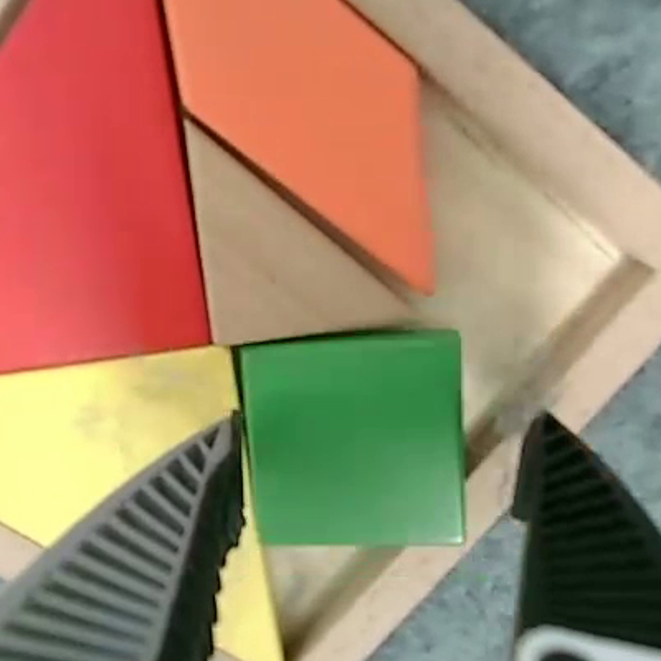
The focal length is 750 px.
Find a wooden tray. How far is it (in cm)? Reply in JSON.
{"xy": [635, 263], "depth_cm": 11.9}
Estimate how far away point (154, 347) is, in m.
0.114
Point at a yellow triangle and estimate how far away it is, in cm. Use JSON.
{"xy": [48, 437], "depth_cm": 12.4}
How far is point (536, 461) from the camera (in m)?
0.108
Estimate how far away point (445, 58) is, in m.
0.105
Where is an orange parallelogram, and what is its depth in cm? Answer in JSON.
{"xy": [296, 108], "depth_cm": 10.1}
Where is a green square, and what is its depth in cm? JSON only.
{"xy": [354, 437], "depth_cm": 11.5}
